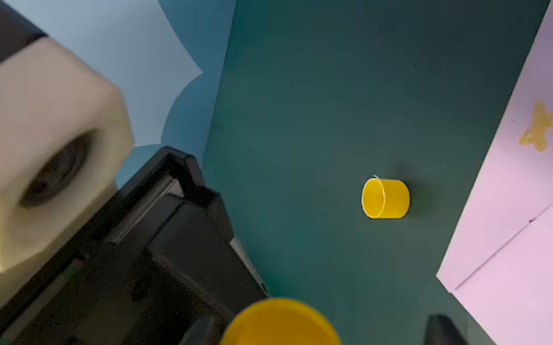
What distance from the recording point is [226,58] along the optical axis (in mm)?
684

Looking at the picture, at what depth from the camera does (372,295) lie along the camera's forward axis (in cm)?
36.1

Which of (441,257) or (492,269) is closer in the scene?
(492,269)

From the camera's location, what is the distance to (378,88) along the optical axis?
0.363 meters

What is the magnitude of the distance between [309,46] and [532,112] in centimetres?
26.2

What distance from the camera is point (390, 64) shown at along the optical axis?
35.1 centimetres

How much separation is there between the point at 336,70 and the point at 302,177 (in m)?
0.107

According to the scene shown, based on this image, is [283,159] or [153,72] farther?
[153,72]

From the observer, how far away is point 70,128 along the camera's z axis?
0.090 meters

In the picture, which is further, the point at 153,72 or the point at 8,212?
the point at 153,72

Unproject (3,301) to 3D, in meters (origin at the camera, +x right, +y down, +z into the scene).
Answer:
(-0.071, 0.030, 0.134)

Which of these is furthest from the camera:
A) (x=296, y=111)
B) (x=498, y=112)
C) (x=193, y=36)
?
(x=193, y=36)

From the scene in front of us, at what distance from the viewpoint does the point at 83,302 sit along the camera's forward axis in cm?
13.9

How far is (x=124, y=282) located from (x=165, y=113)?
23.77 inches

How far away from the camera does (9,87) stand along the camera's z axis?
0.089 metres

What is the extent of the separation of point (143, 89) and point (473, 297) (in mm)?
559

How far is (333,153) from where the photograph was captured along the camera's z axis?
416mm

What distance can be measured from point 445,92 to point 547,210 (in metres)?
0.099

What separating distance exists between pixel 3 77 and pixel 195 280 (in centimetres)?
8.1

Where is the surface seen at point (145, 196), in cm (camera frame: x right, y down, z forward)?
(-4.3, 0.6, 16.0)

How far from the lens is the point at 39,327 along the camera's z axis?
13.6 cm

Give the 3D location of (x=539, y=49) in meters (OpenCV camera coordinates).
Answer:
(0.148, -0.064, 0.239)

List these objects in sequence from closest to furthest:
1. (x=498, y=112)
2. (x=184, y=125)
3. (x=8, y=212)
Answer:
(x=8, y=212)
(x=498, y=112)
(x=184, y=125)
